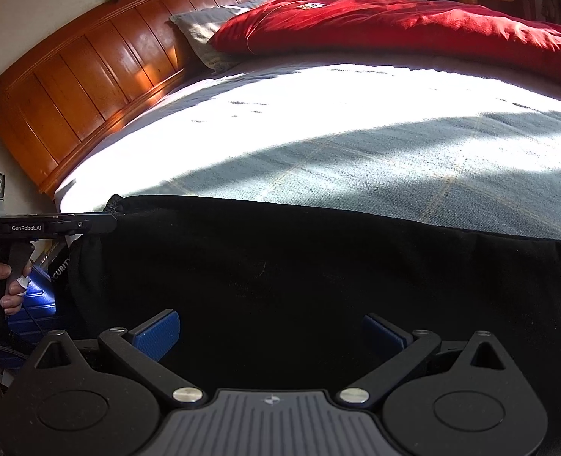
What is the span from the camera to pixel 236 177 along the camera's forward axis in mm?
349

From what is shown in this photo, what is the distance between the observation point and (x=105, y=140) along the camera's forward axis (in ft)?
2.843

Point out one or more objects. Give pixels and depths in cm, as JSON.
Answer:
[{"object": "blue box", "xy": [34, 302], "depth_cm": 58.5}, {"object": "pillow", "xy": [206, 29], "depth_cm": 94.5}]

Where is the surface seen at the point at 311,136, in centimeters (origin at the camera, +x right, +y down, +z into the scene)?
(4.1, -12.2, 36.3)

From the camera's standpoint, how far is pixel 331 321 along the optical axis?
7.07 inches

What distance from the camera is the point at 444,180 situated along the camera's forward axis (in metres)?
0.235

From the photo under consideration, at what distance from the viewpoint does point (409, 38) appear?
0.489 m

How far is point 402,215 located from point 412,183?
42 mm

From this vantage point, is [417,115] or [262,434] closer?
[262,434]

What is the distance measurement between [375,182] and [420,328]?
6.04 inches

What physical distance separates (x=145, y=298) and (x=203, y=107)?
53.2cm

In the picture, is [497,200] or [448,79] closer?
[497,200]

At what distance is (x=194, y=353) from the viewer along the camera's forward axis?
0.197 m

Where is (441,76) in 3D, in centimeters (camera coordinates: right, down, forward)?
(29.7, -28.5, 40.6)

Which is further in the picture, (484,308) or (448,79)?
(448,79)

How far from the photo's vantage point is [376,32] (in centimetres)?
53.5

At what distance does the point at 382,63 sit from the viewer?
20.22 inches

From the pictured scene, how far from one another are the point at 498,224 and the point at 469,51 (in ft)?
1.609
